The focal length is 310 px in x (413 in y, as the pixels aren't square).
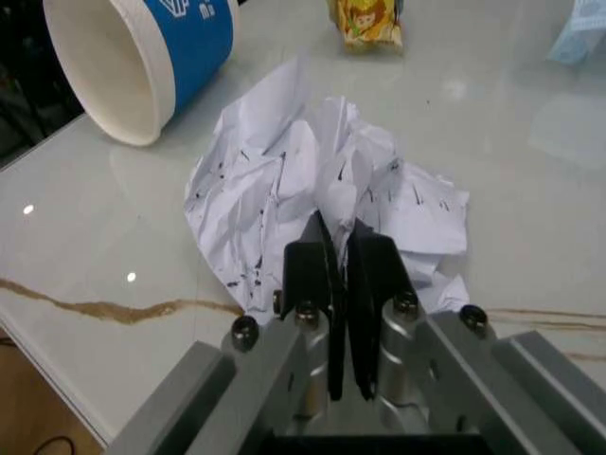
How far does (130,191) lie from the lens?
16.7cm

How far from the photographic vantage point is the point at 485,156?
5.68 inches

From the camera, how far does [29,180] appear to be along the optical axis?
7.45 inches

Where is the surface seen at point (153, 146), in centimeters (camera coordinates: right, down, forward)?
(-9.2, -4.1, 19.3)

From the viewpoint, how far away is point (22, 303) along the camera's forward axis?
5.14 inches

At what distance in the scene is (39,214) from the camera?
0.166m

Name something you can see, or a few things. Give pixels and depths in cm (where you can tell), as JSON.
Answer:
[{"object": "blue-white paper cup", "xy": [141, 57]}, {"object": "worktop", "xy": [492, 124], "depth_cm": 15.7}, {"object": "tissue", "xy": [283, 181]}, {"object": "yellow wrapper", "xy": [365, 19], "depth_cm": 23.1}]

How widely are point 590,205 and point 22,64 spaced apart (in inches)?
72.76

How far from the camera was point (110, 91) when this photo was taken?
20.9 centimetres

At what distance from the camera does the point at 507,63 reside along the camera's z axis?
0.625 feet

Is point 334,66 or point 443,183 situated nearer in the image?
point 443,183

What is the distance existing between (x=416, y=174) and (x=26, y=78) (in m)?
1.817

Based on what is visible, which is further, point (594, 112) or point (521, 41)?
point (521, 41)

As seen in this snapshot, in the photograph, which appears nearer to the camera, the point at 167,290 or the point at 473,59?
the point at 167,290

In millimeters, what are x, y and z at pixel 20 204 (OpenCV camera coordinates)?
(-161, -13, 175)

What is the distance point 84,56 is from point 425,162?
226 mm

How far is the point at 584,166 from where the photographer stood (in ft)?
0.432

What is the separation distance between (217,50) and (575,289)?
23.8 cm
